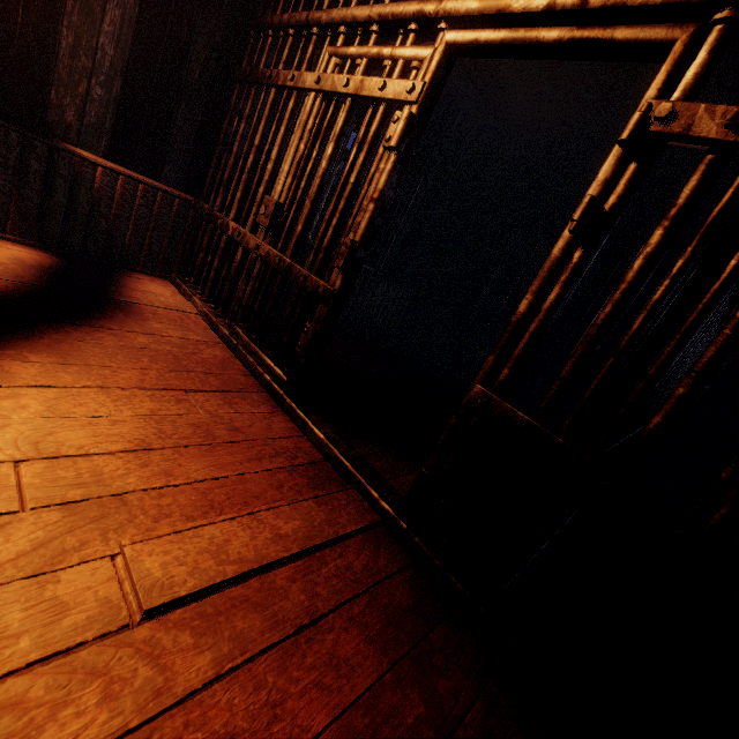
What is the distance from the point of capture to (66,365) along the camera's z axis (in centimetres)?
189

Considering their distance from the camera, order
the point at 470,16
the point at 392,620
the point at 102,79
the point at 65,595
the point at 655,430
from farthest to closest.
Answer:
the point at 102,79 > the point at 470,16 > the point at 392,620 > the point at 655,430 > the point at 65,595

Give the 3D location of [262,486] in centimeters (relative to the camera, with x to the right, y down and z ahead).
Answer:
(-50, 55, 174)

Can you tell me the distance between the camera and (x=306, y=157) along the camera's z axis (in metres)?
2.67

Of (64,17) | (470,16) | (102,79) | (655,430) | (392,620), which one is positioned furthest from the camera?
(102,79)

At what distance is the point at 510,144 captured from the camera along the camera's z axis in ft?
18.8

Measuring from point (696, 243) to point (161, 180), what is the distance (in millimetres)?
3943

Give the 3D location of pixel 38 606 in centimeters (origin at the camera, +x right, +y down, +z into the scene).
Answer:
(-87, 62, 97)

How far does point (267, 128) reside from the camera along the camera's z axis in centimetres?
304

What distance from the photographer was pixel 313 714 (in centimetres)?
103

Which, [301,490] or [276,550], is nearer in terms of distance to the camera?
[276,550]

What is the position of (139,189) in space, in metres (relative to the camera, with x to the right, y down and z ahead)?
(-2.06, -1.60, 3.30)

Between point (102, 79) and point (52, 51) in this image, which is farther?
point (102, 79)

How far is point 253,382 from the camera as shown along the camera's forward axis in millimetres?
2641

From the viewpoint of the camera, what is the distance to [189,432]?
1855 mm

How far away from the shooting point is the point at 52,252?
3.13 metres

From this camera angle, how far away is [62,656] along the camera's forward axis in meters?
0.91

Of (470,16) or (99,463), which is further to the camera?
(470,16)

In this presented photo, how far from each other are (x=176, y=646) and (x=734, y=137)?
88.4 inches

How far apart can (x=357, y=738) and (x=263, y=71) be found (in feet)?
13.2

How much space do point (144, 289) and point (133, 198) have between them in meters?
0.82

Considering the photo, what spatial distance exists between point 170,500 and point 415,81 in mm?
2352

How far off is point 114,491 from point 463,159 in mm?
6266
